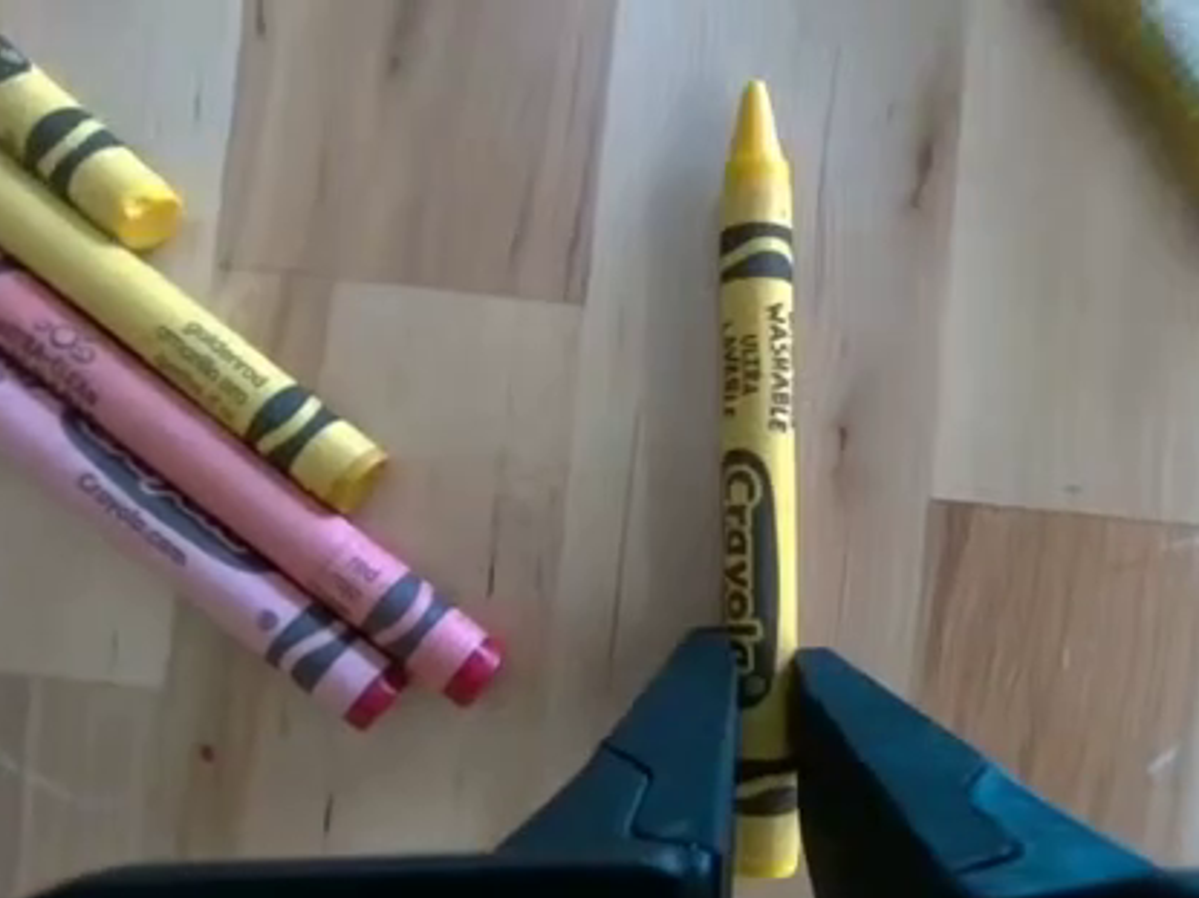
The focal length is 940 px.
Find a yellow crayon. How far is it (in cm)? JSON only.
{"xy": [749, 434], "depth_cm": 9.8}
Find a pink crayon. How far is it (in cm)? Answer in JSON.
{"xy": [73, 460], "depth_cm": 9.7}
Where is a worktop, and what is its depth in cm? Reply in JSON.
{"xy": [1113, 636], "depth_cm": 10.8}
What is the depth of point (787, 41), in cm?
10.4
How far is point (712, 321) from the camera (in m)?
0.10
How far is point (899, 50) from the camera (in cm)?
10.5
